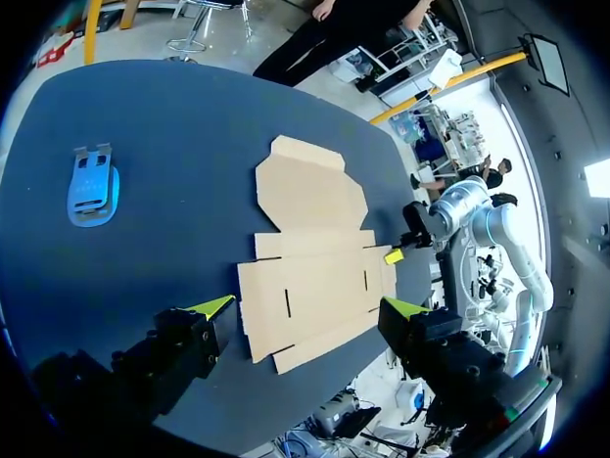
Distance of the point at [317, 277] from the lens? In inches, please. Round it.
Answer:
13 inches
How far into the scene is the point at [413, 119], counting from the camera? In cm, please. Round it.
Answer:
298 centimetres
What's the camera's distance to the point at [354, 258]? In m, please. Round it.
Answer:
0.42 metres
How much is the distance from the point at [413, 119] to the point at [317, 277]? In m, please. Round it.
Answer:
3.86 metres
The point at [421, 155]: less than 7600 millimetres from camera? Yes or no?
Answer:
yes
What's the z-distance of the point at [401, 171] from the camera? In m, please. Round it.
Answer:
0.73 metres
